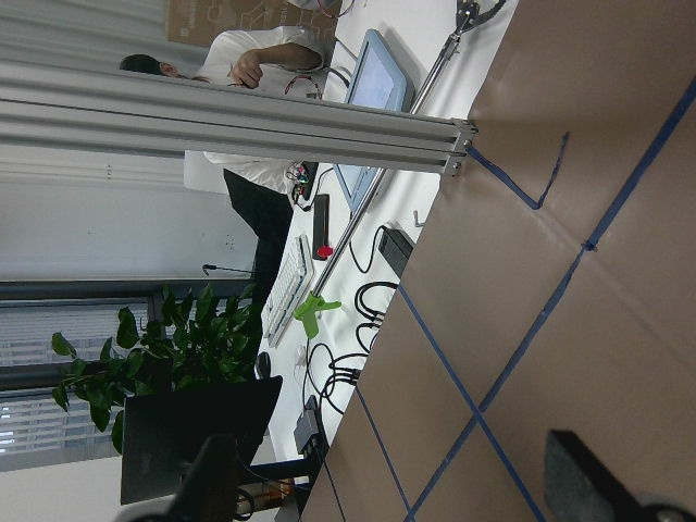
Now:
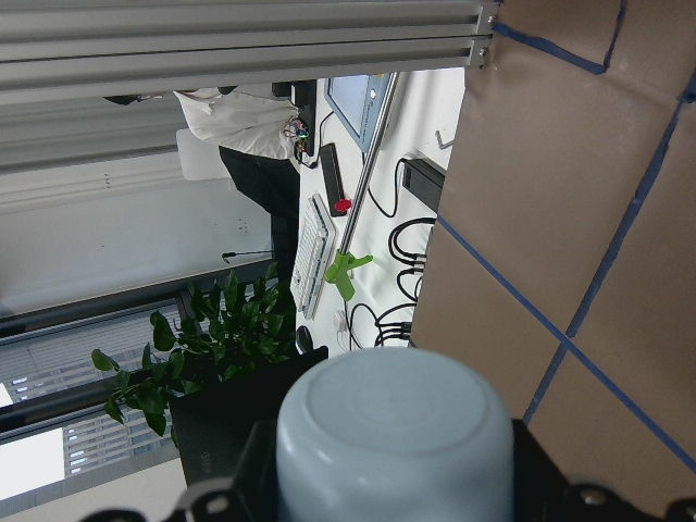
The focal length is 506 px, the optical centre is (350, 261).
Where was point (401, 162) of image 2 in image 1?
[381, 228]
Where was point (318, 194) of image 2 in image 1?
[305, 235]
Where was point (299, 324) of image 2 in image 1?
[262, 350]
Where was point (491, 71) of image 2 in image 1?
[460, 181]
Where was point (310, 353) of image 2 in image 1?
[266, 380]
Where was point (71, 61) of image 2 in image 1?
[128, 116]
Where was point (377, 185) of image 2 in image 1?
[358, 242]
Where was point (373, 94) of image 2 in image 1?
hidden
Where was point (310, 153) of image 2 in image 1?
[306, 197]
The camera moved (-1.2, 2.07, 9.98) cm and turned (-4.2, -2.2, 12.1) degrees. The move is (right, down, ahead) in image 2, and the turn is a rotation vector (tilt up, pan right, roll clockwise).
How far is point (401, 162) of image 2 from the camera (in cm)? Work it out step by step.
Match in image 1: (381, 228)
Lens distortion: small
With the camera's turn undone = (381, 228) rotated by (4.2, 2.2, -12.1) degrees = (389, 183)
Shift in y = 183 - 162 = 21 px
Pixels from centre = 183 - 261 = -78 px
Depth = (focal length × move down - pixels from centre × move ahead) / shift = (506 × 2.07 - (-78) × 9.98) / 21 = (1047.42 - (-778.44)) / 21 = 1825.86 / 21 = 86.9 cm
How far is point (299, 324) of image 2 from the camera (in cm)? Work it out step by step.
Match in image 1: (262, 350)
Lens distortion: small
With the camera's turn undone = (262, 350) rotated by (4.2, 2.2, -12.1) degrees = (299, 326)
Shift in y = 326 - 324 = 2 px, too small to triangulate
Estimated depth ≈ 166.6 cm
